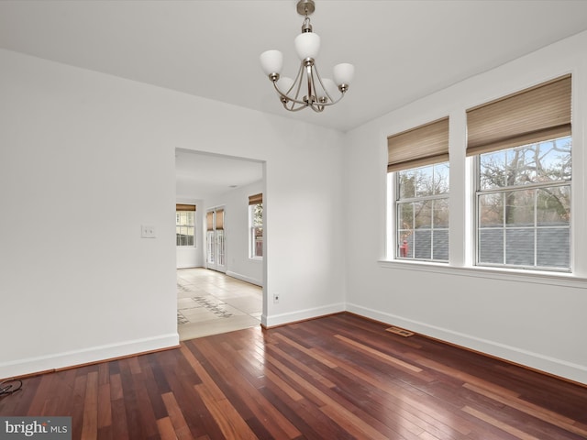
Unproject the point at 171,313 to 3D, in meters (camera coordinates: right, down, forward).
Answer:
(-1.27, 0.99, 3.22)

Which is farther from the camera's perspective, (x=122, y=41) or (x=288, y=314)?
(x=288, y=314)

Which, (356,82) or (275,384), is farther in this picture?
(356,82)

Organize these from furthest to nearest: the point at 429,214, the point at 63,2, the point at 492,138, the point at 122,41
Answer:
the point at 429,214, the point at 492,138, the point at 122,41, the point at 63,2

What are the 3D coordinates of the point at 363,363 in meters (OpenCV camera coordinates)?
(0.63, 1.29, 2.78)

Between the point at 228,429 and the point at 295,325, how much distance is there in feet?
6.85

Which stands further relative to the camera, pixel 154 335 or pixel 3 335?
pixel 154 335

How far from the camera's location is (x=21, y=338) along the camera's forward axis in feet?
8.41

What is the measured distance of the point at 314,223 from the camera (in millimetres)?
4324

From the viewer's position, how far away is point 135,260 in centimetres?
305

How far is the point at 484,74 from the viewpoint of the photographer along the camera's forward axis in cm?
296

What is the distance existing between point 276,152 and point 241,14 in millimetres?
1921

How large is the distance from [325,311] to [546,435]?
276 cm

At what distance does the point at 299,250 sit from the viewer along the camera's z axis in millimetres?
4184

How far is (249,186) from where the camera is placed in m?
7.82

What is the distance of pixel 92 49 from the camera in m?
2.56

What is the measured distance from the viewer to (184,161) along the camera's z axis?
5.55 metres

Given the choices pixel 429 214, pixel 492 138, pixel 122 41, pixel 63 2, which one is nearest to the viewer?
pixel 63 2

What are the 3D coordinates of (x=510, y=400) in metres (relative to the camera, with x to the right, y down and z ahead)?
(1.52, 1.26, 2.15)

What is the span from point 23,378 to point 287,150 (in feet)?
11.3

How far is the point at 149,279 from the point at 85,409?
1.24m

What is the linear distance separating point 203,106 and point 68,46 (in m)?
1.26

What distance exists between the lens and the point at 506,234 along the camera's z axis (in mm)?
2918
